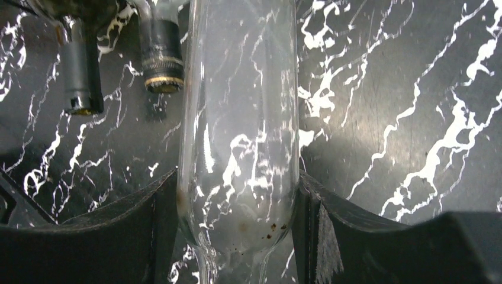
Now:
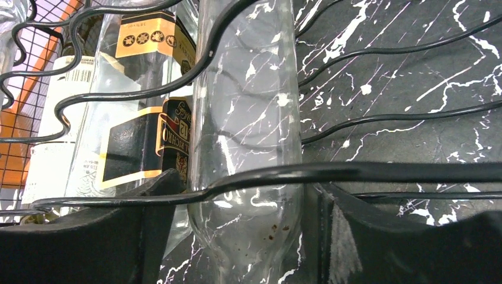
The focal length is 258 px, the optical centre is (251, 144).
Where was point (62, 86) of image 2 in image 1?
out of view
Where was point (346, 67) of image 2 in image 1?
out of view
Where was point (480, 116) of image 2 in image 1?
out of view
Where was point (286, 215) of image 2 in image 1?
moved
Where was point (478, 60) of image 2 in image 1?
out of view
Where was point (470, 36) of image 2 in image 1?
out of view
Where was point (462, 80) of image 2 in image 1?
out of view
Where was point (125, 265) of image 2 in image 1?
on the gripper
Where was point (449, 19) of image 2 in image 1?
out of view
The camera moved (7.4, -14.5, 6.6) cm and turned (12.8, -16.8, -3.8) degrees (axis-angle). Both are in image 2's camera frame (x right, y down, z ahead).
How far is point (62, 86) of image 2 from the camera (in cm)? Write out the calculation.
In image 1: out of view, so can't triangulate
Estimated depth ≈ 21.0 cm
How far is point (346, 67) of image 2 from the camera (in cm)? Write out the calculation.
In image 1: out of view, so can't triangulate
Estimated depth ≈ 16.8 cm
